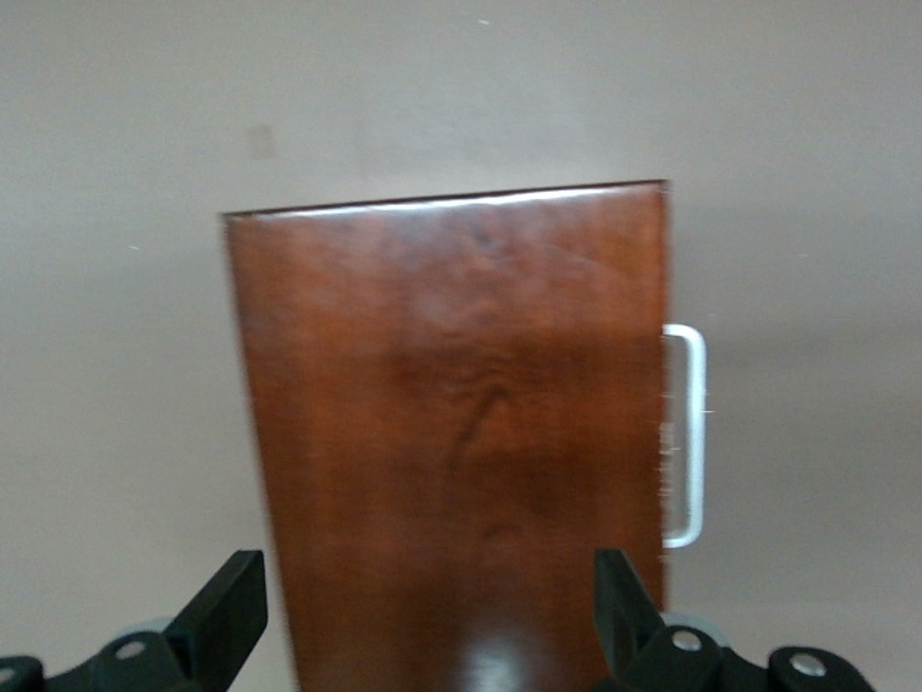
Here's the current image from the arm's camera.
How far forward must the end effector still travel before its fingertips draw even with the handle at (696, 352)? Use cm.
37.2
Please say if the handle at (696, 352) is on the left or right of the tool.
right
